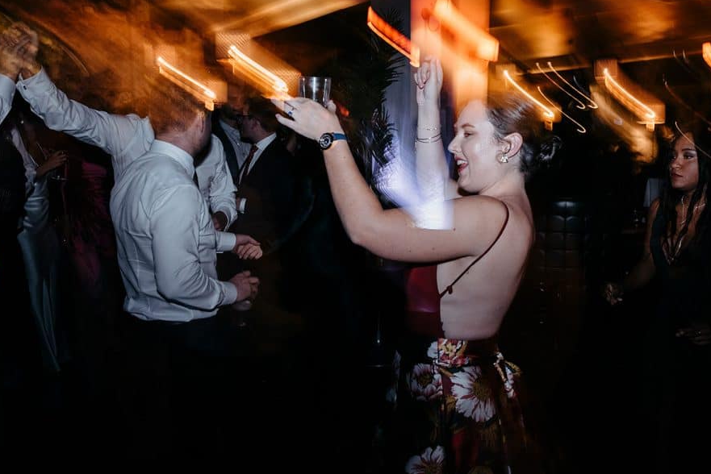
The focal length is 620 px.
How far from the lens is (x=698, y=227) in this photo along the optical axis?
226 centimetres

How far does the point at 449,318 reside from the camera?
63.9 inches

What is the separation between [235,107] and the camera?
2.84 metres

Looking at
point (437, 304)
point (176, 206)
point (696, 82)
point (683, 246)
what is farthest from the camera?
point (696, 82)

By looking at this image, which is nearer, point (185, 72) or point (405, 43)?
point (185, 72)

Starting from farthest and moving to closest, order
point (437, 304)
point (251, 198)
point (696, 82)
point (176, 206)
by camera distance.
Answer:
point (696, 82) → point (251, 198) → point (176, 206) → point (437, 304)

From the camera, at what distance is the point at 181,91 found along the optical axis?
225 cm

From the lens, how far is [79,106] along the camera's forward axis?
218 cm

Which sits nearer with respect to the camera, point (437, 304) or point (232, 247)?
point (437, 304)

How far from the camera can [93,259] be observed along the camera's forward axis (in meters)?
2.57

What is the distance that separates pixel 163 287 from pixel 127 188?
1.14 feet

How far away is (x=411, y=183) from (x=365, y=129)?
2.44 ft

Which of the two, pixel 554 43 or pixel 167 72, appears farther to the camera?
pixel 554 43

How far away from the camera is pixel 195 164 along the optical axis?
2439 mm

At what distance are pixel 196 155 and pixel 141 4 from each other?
628 mm

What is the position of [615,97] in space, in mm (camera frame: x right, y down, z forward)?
(2442, -1309, 5834)

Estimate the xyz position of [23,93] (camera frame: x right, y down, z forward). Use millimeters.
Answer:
(-1065, -463, 2005)

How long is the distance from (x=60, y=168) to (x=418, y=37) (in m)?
2.29

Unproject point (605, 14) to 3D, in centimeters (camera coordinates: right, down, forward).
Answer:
(237, -211, 588)

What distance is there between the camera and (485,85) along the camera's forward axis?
425cm

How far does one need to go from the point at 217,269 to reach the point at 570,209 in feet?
7.11

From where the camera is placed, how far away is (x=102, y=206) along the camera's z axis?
7.97 ft

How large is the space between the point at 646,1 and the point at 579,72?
2.85 feet
